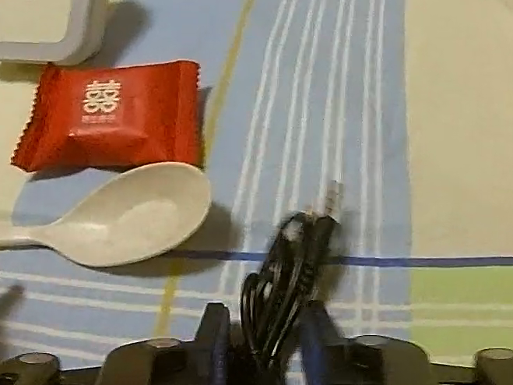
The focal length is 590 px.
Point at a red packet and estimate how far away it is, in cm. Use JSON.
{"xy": [127, 117], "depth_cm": 20.9}
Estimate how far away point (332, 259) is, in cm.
18.4
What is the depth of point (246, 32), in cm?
26.3
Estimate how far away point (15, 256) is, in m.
0.195
